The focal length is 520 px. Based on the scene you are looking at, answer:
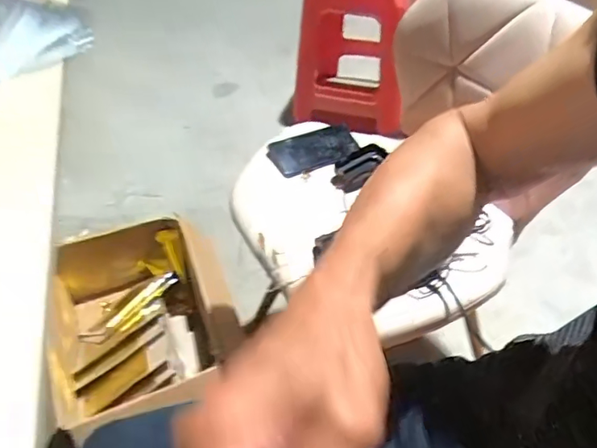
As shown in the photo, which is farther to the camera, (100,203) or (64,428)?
(100,203)

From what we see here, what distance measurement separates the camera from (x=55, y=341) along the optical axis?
3.517 ft

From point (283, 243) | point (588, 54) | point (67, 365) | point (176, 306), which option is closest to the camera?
point (588, 54)

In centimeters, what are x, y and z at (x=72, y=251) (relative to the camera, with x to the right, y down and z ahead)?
(-47.5, 5.8, 113.9)

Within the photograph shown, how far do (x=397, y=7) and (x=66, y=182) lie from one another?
41.63 inches

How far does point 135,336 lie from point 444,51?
79.9 centimetres

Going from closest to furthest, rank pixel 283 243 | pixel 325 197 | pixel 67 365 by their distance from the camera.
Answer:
pixel 283 243 → pixel 325 197 → pixel 67 365

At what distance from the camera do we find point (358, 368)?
212 mm

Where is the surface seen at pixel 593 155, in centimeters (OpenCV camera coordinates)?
(18.9, -4.4, 32.2)

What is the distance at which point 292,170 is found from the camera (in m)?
0.898

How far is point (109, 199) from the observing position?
1551 millimetres

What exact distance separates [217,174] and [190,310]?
24.54 inches

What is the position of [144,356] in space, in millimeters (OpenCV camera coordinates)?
(-291, 252, 1023)

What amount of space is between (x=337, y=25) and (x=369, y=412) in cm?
163.4

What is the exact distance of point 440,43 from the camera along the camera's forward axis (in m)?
0.896

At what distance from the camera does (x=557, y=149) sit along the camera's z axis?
0.332 metres

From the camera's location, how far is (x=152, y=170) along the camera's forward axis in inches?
61.07

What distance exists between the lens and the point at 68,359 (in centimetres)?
104.3

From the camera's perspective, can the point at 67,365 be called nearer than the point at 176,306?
Yes

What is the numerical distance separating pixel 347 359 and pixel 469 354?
1079 millimetres

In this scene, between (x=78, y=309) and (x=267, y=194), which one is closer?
(x=267, y=194)

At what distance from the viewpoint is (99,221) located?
158.2 centimetres

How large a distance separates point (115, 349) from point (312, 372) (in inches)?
37.25
